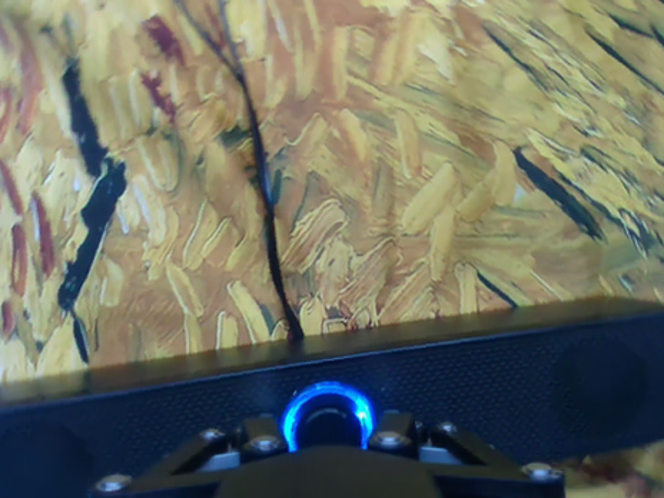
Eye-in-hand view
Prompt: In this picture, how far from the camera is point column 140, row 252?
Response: About 306 mm.

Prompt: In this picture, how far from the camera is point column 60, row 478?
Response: About 254 mm.

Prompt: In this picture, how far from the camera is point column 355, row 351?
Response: About 265 mm.

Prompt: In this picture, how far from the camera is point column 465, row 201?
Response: About 315 mm.

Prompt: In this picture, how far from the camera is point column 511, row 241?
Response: About 319 mm.

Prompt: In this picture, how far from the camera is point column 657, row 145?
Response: About 322 mm.

